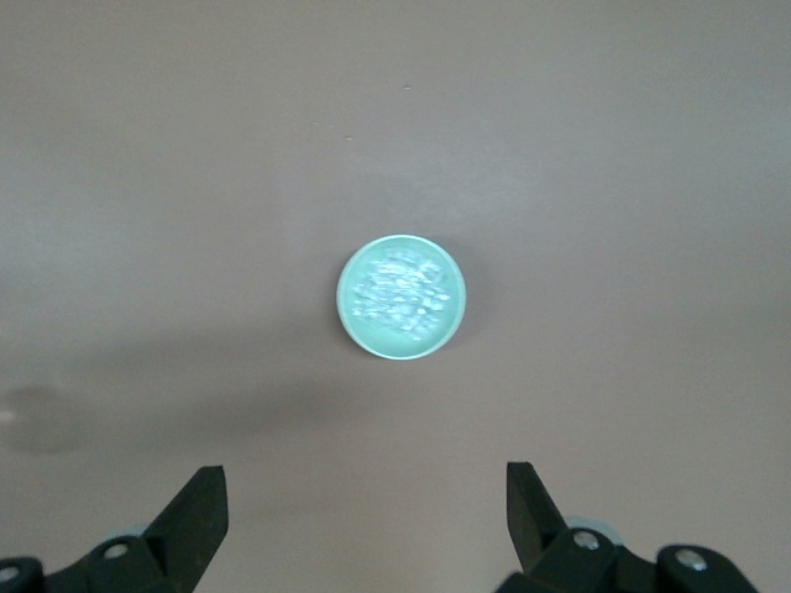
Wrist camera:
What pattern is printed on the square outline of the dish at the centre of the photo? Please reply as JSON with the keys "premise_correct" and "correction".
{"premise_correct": false, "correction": "The dish has a round outline, not a square one."}
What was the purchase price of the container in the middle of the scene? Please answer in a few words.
The photo cannot show that.
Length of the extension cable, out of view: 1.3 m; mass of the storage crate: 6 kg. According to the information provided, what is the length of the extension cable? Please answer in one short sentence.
The extension cable is 1.3 m long.
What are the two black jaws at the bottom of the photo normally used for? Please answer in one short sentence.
They are normally used for grasping and holding objects.
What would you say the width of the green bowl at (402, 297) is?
around 14.1 centimeters
